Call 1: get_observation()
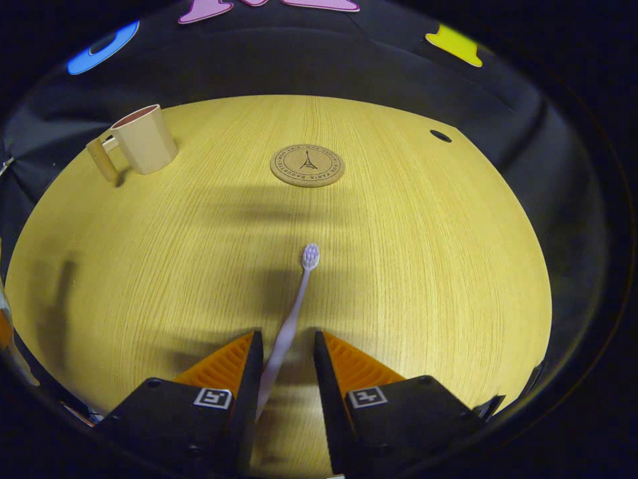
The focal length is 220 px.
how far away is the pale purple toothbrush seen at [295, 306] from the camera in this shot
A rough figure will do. Approximately 154 millimeters
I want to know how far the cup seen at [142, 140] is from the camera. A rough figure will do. Approximately 176 millimeters
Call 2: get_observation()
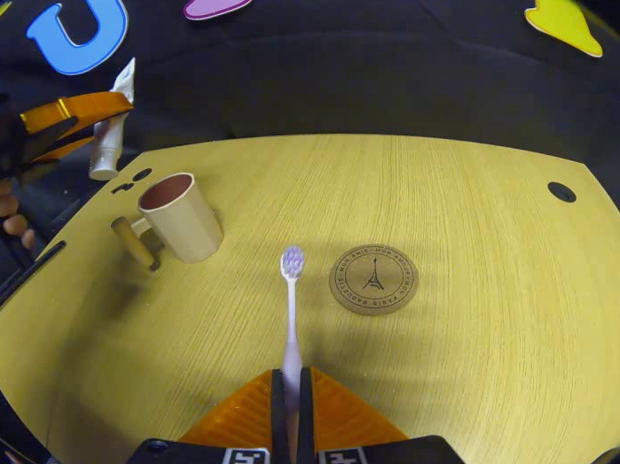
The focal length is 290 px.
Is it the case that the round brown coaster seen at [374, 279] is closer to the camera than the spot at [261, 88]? Yes
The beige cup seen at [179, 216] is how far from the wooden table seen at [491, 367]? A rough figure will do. Approximately 362 millimeters
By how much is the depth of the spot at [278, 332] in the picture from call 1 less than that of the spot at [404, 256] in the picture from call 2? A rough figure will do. 153 millimeters
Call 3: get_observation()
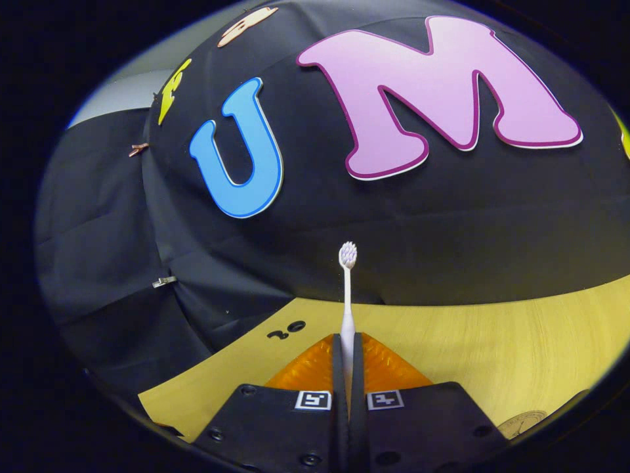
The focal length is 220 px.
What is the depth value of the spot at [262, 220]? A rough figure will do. Approximately 477 millimeters
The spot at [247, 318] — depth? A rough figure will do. Approximately 737 millimeters
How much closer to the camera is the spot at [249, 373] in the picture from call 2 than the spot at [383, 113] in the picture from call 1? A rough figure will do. 182 millimeters
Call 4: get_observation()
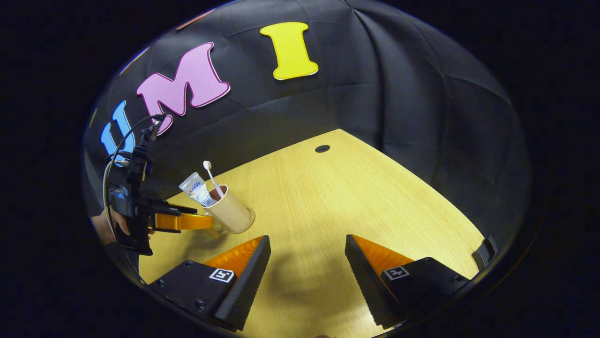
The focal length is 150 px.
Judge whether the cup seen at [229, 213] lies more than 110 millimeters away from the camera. Yes
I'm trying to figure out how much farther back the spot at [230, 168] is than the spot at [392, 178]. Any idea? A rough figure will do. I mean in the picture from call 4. Approximately 301 millimeters
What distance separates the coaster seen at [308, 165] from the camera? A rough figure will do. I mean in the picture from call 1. Approximately 247 millimeters
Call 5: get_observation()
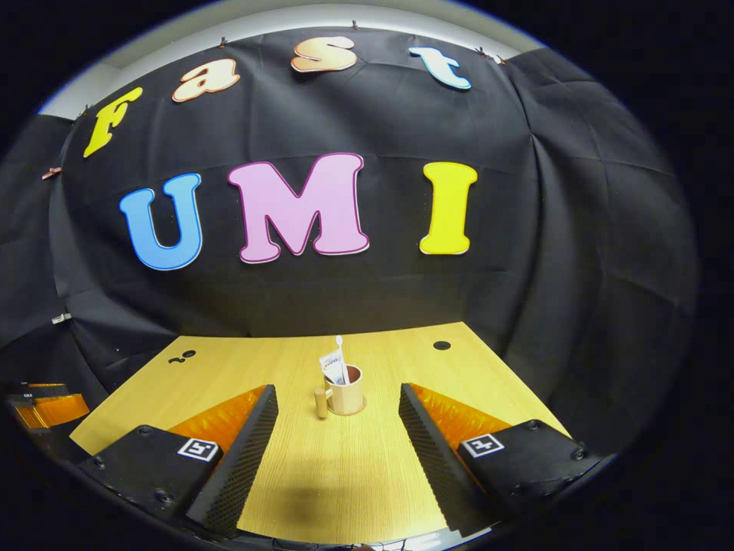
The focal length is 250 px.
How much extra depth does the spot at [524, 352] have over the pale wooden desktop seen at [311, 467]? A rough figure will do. Approximately 442 millimeters
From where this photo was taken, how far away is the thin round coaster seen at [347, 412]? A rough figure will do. Approximately 424 millimeters
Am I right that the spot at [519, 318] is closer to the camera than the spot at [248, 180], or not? No
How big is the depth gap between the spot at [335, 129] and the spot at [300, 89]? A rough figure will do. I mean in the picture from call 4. Approximately 147 millimeters
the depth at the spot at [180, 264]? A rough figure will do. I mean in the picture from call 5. Approximately 585 millimeters
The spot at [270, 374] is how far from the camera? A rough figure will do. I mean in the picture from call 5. Approximately 566 millimeters
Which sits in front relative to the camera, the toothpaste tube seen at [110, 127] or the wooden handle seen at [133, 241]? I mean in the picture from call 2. The toothpaste tube
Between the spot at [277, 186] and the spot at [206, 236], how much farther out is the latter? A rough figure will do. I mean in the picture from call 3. Approximately 275 millimeters
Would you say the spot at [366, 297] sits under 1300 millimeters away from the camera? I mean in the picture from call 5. Yes
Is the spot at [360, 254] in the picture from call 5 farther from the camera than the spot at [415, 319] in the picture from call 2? Yes
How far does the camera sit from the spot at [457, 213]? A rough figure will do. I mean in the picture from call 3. Approximately 248 millimeters
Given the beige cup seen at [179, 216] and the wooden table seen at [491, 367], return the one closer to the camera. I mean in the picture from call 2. The wooden table
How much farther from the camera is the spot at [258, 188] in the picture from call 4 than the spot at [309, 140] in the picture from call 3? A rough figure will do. 107 millimeters
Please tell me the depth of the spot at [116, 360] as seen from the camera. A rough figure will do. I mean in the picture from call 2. Approximately 239 millimeters
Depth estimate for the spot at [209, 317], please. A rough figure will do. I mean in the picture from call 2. Approximately 275 millimeters
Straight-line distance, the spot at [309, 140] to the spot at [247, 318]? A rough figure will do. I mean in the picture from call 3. Approximately 729 millimeters
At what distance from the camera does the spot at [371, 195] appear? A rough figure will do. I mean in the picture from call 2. Approximately 388 millimeters
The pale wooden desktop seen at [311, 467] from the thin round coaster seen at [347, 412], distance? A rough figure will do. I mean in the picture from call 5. Approximately 157 millimeters
